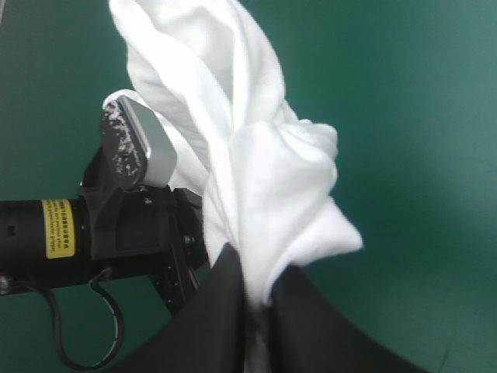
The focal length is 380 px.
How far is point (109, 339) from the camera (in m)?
0.429
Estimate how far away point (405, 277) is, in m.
0.268
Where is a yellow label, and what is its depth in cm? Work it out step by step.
Position in the image: (57, 227)
Opposite edges: (56, 199), (61, 257)
Size in pixels = √((61 - 56)² + (257 - 199)²) = 58 px
Physical size ≈ 3.9 cm
Depth = focal length · physical size / size in pixels = 380 · 3.9 / 58 = 25.6 cm
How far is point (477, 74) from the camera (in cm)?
26.1
